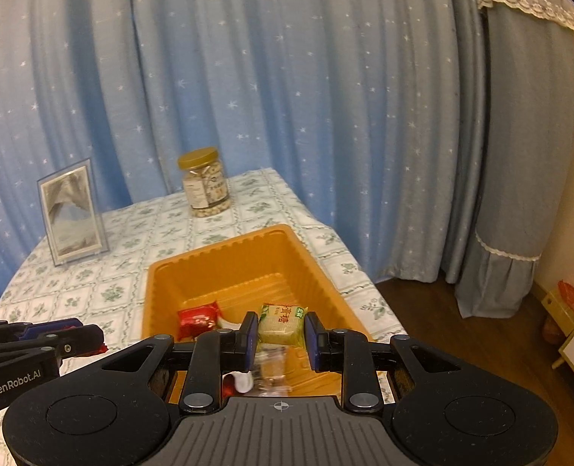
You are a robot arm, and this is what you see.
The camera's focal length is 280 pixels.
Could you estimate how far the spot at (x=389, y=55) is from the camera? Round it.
Around 32 in.
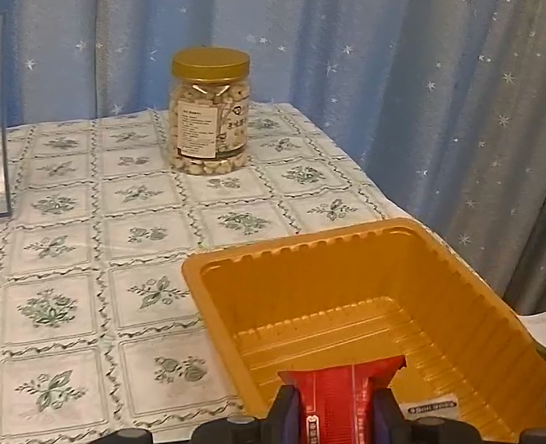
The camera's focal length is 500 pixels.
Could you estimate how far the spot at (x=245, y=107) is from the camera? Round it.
Around 23 in.
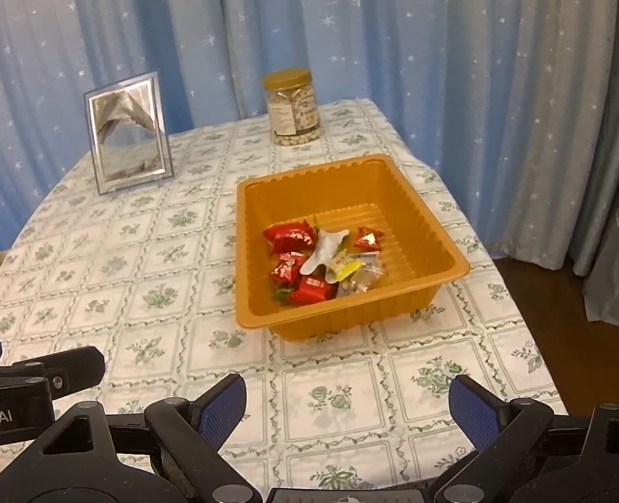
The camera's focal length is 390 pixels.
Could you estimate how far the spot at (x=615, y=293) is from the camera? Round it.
Around 42 in.
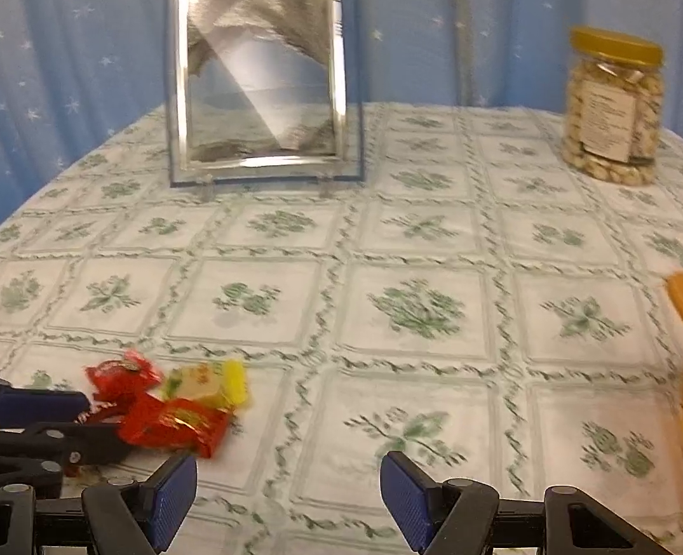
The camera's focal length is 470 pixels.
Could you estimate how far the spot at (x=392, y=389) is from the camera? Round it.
Around 9 in.
